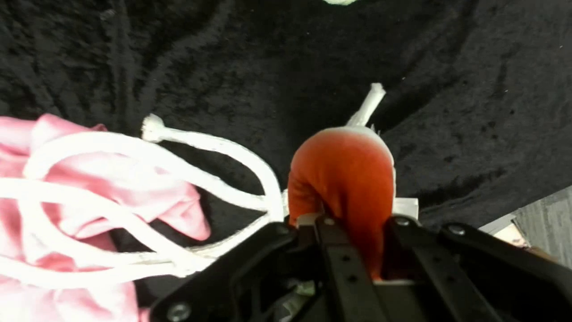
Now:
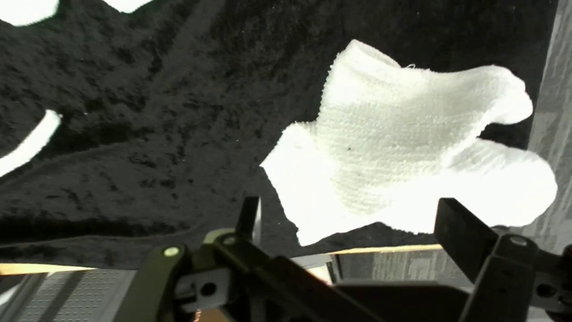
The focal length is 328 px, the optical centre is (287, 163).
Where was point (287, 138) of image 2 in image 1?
out of view
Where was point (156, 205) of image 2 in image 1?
[475, 157]
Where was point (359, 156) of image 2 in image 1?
out of view
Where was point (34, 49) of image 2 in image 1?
[351, 28]
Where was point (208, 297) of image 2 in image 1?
on the gripper
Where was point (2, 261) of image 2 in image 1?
hidden
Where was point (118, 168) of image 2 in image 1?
[435, 128]
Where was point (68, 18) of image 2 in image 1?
out of view
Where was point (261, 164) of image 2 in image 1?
out of view
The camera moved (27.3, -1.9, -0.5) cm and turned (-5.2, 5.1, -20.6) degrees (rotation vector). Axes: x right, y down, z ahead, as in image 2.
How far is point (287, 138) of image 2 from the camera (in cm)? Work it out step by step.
Match in image 1: out of view, so can't triangulate
Depth by eye ≈ 27.6 cm
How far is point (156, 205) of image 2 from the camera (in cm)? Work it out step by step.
Match in image 1: (475, 157)
Lens distortion: small
Without the rotation = (475, 157) rotated by (5.2, -5.1, 20.6) degrees = (434, 187)
Shift in x = 434 - 156 = 278 px
Pixels from centre = 434 - 287 = 147 px
Depth = (focal length × move right - pixels from centre × move ahead) / shift = (328 × 27.3 - 147 × (-0.5)) / 278 = (8954.4 - (-73.5)) / 278 = 9027.9 / 278 = 32.5 cm
